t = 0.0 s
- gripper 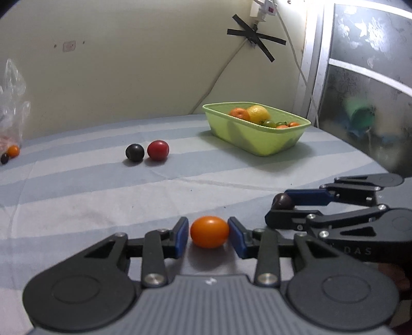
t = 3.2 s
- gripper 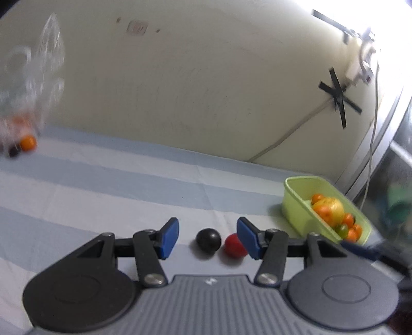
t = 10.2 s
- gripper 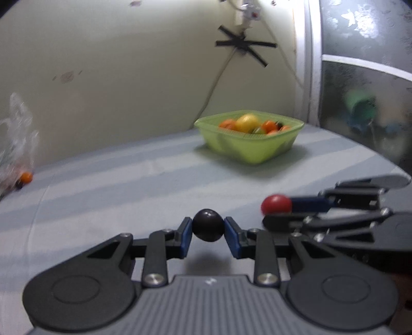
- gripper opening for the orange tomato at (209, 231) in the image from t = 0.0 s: 1.2 inches
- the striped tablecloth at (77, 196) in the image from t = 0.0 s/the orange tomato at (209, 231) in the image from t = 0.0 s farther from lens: The striped tablecloth
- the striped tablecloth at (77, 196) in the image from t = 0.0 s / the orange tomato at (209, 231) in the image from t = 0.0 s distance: 6.4 inches
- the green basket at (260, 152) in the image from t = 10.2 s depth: 11.2 inches
